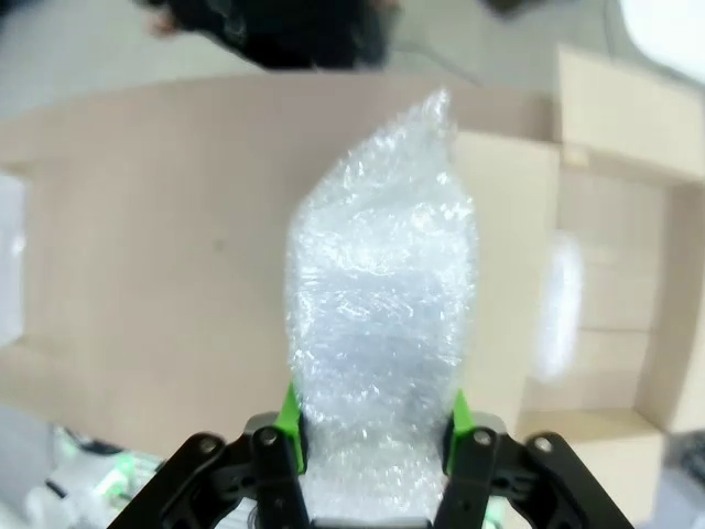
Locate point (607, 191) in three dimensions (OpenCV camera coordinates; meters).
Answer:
(0.351, -0.114, 0.466)

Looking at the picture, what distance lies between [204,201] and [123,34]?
1.525m

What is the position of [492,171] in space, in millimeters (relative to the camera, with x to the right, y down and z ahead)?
(138, -100, 369)

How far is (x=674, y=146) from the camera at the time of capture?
1.163 ft

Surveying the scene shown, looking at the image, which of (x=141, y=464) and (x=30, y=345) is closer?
(x=30, y=345)

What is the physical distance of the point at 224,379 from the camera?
1.776 feet

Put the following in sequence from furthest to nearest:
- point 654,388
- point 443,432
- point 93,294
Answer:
point 93,294 > point 654,388 > point 443,432

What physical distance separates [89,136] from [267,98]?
0.306 m

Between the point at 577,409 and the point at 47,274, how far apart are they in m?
0.882

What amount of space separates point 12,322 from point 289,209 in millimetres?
555

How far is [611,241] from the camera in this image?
0.473 meters

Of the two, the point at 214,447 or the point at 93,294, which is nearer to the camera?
the point at 214,447

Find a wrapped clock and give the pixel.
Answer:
(380,331)

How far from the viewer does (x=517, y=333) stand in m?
0.389

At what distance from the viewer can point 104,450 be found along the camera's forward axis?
708mm

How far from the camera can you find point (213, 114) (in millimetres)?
498

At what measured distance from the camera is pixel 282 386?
0.535m

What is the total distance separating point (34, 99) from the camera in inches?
55.37
